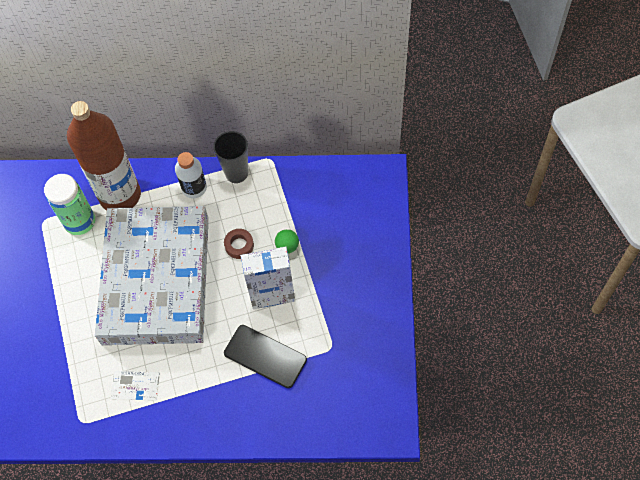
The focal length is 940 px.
Question: Guess how far the card near (135, 385) is from the lens.
[A] 3.69 metres
[B] 1.74 metres
[C] 5.38 metres
[D] 2.54 metres
Answer: [B] 1.74 metres

Question: I want to know how far point (141, 147) is from the card near (135, 385).
[A] 0.83 metres
[B] 0.38 metres
[C] 0.08 metres
[D] 0.18 metres
Answer: [A] 0.83 metres

Question: So how far away from us is the ball near (287, 240) in this picture?
[A] 3.50 metres
[B] 1.81 metres
[C] 6.78 metres
Answer: [B] 1.81 metres

Question: Estimate depth: the bottle near (102, 158).
[A] 1.72 metres
[B] 4.50 metres
[C] 1.06 metres
[D] 2.78 metres
Answer: [A] 1.72 metres

Question: Tell me which of point (141, 147) and the jar near (69, 204) is more distant from the lens.
[A] point (141, 147)
[B] the jar near (69, 204)
Answer: [A] point (141, 147)

Question: Next: depth of point (311, 149) minus depth of point (140, 313).
[A] 2.86 metres
[B] 1.36 metres
[C] 0.65 metres
[D] 0.31 metres
Answer: [C] 0.65 metres

